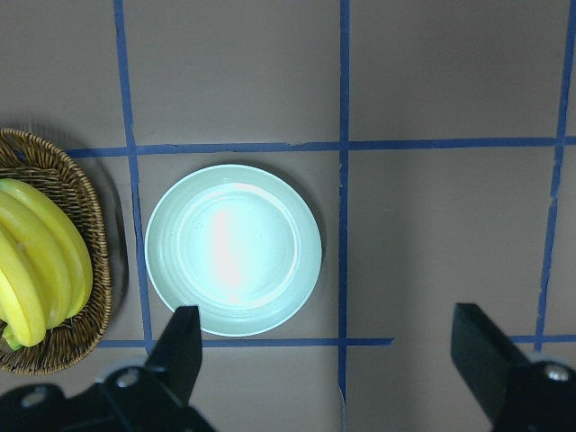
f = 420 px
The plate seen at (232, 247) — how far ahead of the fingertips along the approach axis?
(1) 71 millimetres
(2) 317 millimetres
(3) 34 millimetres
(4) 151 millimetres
2
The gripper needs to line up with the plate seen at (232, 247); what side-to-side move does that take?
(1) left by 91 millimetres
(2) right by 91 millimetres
1
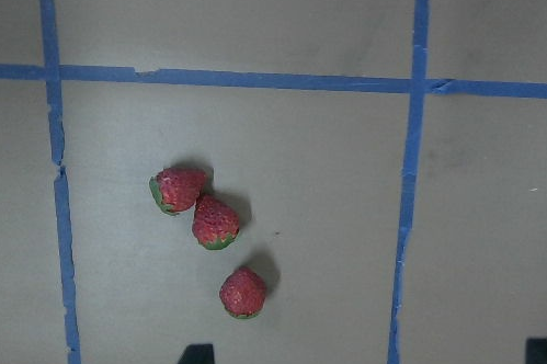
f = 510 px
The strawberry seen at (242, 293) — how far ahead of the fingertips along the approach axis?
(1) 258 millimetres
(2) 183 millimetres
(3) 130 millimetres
2
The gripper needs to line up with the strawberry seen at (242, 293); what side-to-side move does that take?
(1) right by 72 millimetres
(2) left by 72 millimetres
2
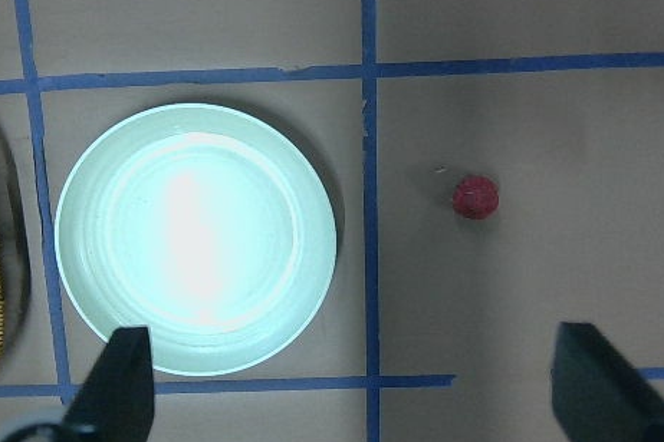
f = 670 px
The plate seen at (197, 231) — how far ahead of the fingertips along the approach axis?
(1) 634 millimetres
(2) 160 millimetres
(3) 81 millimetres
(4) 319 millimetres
4
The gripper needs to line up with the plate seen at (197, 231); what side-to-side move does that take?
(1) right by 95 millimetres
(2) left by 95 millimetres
2
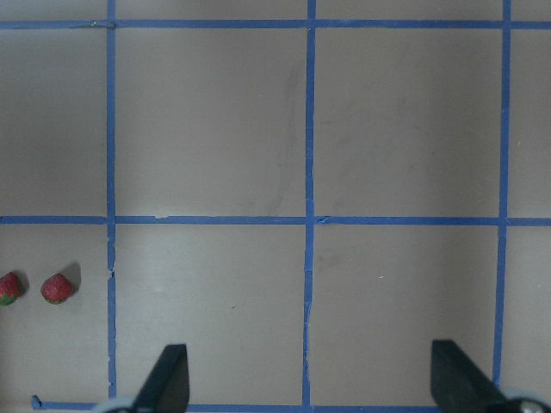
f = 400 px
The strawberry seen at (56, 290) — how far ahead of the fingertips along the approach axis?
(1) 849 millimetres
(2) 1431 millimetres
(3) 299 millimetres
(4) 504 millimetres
3
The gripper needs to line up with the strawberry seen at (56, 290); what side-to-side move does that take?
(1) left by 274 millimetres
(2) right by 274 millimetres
1
